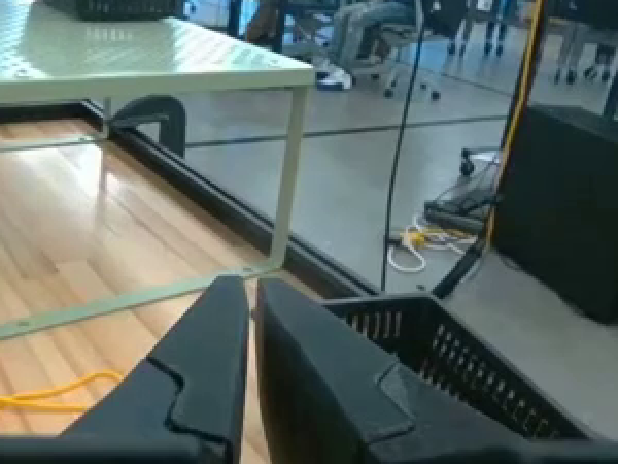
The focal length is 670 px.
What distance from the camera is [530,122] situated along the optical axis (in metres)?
2.429

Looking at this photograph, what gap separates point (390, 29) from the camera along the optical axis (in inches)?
166.05

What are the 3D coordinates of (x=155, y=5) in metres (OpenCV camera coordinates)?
(-0.126, -0.186, 0.528)

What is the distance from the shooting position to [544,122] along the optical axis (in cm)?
238.4

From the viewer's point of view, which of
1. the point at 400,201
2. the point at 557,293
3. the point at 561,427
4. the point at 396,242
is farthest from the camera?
the point at 400,201

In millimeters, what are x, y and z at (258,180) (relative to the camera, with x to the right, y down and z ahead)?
(-234, -231, 2995)

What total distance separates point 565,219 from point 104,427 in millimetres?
2443

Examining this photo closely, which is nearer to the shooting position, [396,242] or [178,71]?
[178,71]

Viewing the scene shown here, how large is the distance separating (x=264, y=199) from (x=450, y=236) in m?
0.743

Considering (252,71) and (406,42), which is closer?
(252,71)

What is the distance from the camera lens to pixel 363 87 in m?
4.791

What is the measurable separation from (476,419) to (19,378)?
335mm

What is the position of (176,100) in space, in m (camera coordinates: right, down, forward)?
(-0.154, -0.152, 0.751)

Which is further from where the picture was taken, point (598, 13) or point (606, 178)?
point (598, 13)

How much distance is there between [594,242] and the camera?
2279 mm

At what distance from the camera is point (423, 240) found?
8.774 ft

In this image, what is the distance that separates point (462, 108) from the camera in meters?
4.578

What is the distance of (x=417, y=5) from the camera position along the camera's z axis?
3990 mm

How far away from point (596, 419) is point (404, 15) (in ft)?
9.328

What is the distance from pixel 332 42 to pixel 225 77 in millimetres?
3893

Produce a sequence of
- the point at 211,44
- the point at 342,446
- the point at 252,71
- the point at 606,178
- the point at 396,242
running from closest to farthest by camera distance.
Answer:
1. the point at 342,446
2. the point at 252,71
3. the point at 211,44
4. the point at 606,178
5. the point at 396,242

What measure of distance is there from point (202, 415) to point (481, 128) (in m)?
4.363

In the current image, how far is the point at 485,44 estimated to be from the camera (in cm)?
574.5
